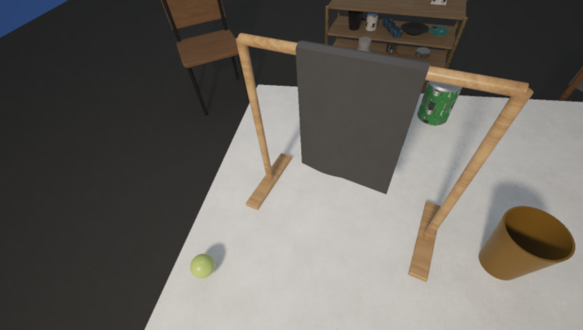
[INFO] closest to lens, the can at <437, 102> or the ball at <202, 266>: ball
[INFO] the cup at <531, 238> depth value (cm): 45.0
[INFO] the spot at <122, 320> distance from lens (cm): 132.8
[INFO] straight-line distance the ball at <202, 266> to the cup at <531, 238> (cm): 54.4
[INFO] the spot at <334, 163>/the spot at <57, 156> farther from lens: spot at <57, 156>
